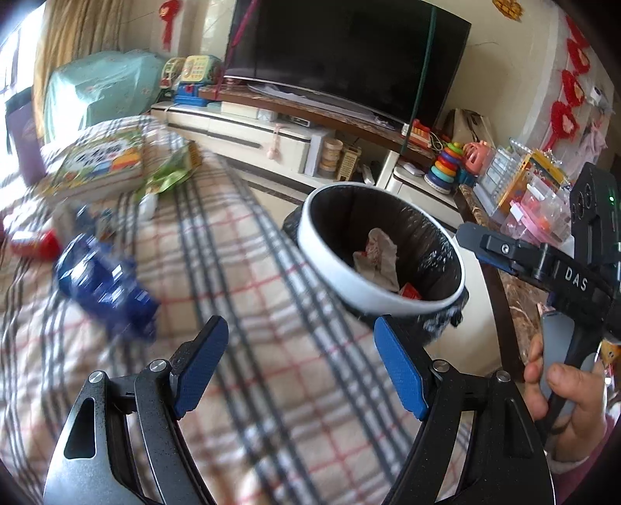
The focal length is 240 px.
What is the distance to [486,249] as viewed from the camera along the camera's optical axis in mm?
117

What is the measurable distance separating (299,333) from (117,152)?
1.216ft

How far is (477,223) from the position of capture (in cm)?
53.2

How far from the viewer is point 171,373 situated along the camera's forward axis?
0.07 meters

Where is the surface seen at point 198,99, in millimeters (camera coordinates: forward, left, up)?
(1121, 604, 939)

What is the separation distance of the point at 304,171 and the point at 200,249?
3.418 feet

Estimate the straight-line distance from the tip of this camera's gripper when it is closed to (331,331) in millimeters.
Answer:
61

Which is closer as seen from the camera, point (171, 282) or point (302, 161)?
point (171, 282)

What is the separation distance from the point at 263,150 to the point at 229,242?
1.05 metres

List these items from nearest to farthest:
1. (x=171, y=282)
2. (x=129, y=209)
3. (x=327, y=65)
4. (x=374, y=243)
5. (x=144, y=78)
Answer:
(x=171, y=282) < (x=129, y=209) < (x=374, y=243) < (x=327, y=65) < (x=144, y=78)

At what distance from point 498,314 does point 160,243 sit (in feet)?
1.87

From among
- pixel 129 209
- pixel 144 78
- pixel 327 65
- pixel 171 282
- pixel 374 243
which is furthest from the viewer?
pixel 144 78

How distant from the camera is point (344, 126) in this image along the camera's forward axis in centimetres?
94.0

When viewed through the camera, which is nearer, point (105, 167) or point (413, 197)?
point (105, 167)

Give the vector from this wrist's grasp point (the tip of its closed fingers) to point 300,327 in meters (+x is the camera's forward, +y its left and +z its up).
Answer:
(0.050, -0.001, -0.021)

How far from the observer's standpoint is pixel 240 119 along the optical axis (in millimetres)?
1082

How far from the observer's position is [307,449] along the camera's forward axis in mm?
119

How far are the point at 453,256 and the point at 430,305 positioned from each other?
121 mm

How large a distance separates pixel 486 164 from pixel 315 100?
847 mm

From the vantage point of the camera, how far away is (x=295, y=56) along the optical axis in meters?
0.93

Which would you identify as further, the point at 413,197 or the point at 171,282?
the point at 413,197

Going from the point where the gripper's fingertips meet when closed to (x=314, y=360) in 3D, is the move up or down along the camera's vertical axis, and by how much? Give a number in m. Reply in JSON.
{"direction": "down", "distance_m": 0.042}

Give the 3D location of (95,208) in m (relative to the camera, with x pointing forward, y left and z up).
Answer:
(0.217, 0.257, 0.060)

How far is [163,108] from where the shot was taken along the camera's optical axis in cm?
114.5

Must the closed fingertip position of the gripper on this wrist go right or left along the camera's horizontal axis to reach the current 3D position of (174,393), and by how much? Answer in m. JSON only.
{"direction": "left", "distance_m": 0.040}

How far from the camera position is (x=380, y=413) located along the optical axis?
140 mm

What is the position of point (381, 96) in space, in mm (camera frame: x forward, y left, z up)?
(920, -400, 771)
